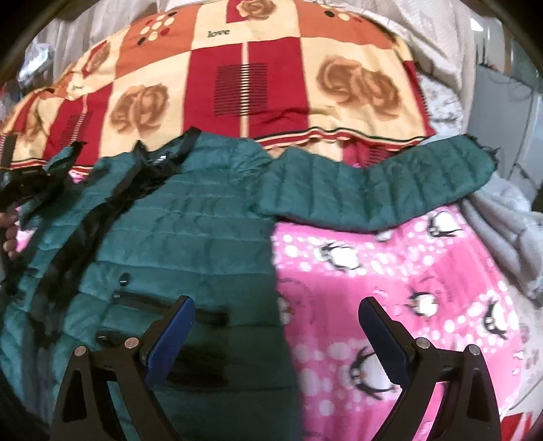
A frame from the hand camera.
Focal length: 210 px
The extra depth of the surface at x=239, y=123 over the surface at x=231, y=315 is 234 millimetres.
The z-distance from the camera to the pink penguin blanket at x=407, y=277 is 236 millimetres.
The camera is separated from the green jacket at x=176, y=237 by 205 millimetres.
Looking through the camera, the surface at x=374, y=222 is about 272 millimetres away.
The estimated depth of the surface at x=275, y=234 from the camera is 265 millimetres.
